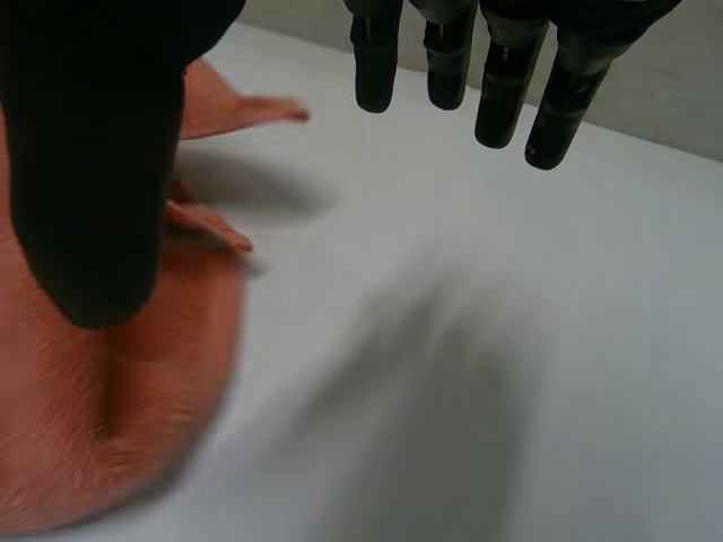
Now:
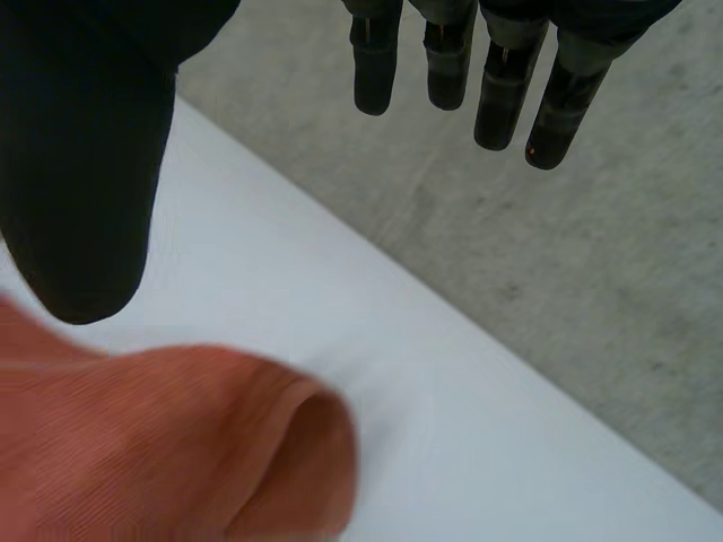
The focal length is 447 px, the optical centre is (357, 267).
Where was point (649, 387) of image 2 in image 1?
out of view
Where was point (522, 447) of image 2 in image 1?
[647, 194]
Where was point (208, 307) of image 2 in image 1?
[324, 148]
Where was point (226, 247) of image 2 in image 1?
[321, 109]
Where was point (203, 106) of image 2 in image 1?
[256, 19]
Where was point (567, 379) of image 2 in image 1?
[691, 138]
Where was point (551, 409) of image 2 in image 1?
[676, 166]
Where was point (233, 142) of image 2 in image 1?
[293, 40]
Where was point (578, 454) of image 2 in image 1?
[714, 193]
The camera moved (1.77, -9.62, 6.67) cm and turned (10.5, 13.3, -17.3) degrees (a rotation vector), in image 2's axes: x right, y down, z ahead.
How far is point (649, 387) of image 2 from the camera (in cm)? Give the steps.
In image 1: out of view, so can't triangulate
Depth by eye ≈ 57.8 cm
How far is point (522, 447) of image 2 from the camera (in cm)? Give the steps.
In image 1: (647, 194)
Lens distortion: small
Corrected for the turn = (647, 194) rotated by (-10.5, -13.3, 17.3) degrees = (514, 344)
Shift in y = 344 − 447 = -103 px
Pixels from centre = 344 − 267 = 77 px
Depth = (focal length × move down − pixels from centre × move ahead) / shift = (447 × (-9.62) − 77 × 6.67) / (-103) = (-4300.14 − 513.59) / (-103) = -4813.73 / (-103) = 46.7 cm
